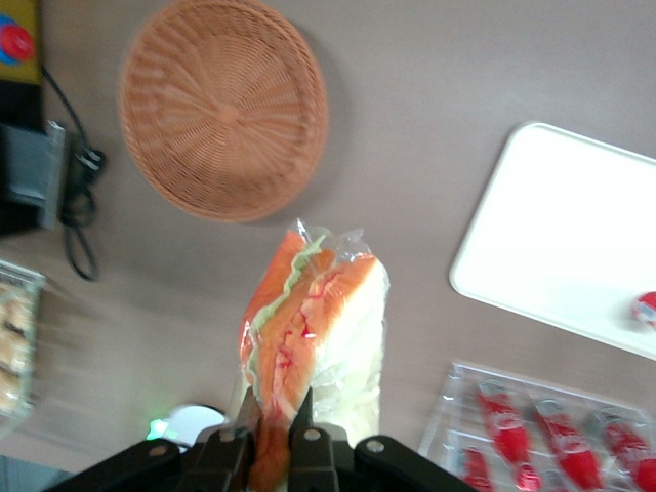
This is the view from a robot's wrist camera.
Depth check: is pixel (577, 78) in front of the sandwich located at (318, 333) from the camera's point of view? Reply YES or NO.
NO

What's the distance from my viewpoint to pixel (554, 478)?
54.0 cm

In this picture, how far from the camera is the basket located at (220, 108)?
57.0 cm

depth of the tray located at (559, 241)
57.1 cm

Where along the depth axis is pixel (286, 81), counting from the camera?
54.6 cm

